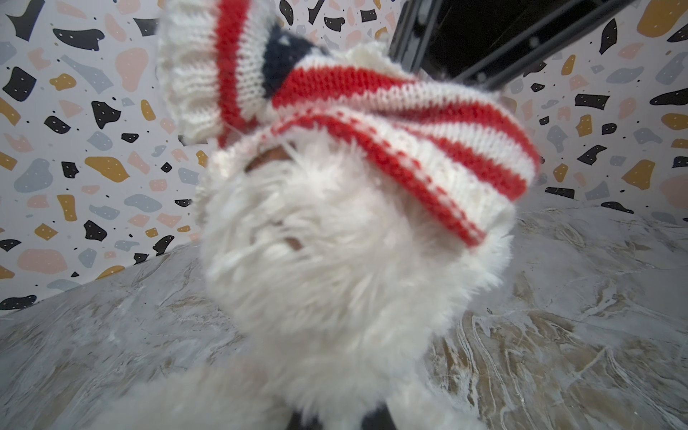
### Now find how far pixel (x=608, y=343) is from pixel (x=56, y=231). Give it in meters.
approximately 0.871m

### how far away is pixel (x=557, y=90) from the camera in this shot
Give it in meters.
approximately 0.546m

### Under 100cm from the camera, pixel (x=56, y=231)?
yes

